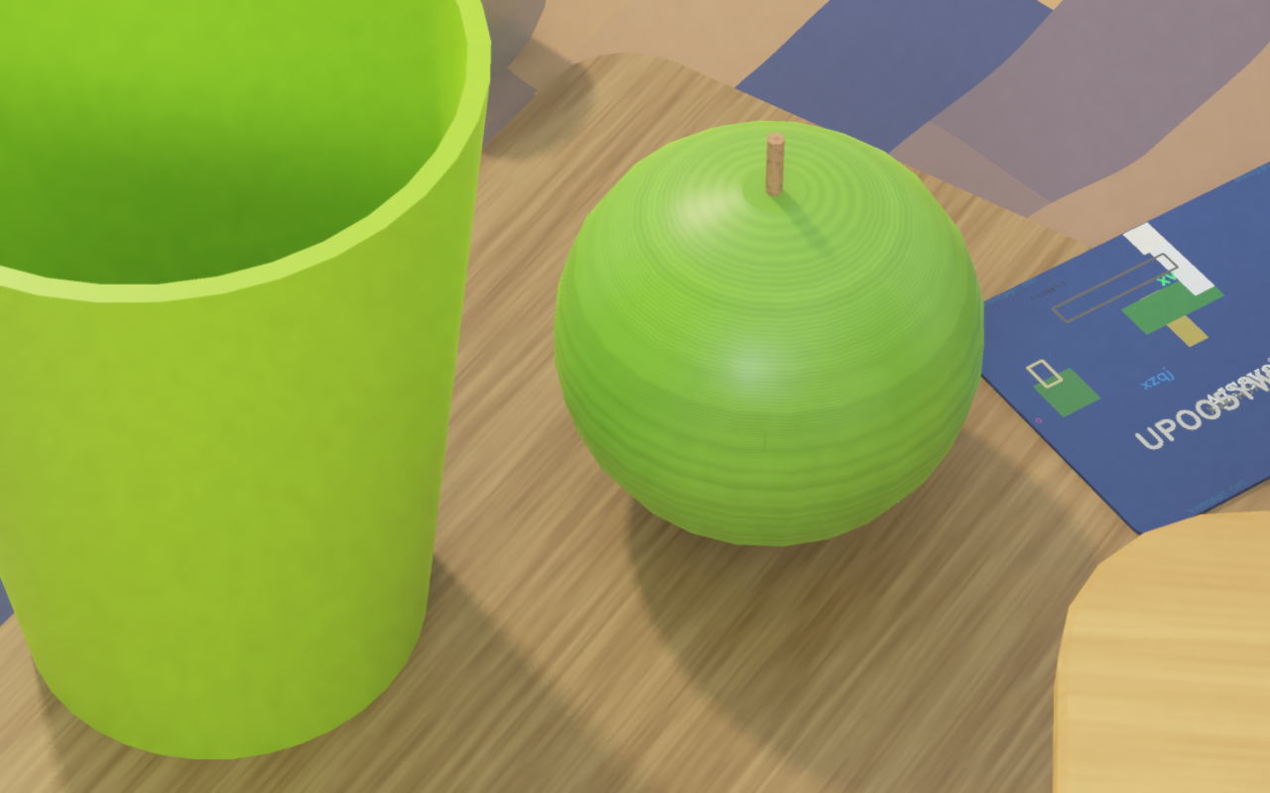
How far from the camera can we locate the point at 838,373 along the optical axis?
51.5cm

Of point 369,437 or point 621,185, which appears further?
point 621,185

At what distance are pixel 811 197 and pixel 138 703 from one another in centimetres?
11.9

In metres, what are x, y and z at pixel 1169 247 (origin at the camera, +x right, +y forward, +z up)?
(0.087, 0.597, 0.024)

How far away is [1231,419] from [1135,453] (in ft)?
0.06

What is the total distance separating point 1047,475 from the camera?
0.56m

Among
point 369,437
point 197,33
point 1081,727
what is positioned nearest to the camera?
point 1081,727

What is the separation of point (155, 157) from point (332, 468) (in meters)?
0.07

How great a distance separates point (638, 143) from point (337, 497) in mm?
146

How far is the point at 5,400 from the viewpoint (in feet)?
1.52

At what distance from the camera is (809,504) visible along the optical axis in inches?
20.69

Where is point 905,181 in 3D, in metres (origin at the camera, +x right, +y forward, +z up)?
(0.039, 0.533, 0.031)

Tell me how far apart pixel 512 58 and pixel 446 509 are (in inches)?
4.03

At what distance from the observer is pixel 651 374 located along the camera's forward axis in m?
0.52

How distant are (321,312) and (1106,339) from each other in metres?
0.17

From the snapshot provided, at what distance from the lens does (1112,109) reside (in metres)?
0.62

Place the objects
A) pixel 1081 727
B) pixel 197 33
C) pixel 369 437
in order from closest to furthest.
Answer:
1. pixel 1081 727
2. pixel 369 437
3. pixel 197 33

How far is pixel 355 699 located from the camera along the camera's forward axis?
1.738 ft

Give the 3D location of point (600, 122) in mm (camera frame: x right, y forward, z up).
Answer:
(-6, 619, 46)

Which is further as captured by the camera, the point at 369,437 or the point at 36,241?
the point at 36,241

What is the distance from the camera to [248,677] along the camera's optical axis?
51.1 centimetres

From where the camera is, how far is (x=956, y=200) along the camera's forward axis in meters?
0.61
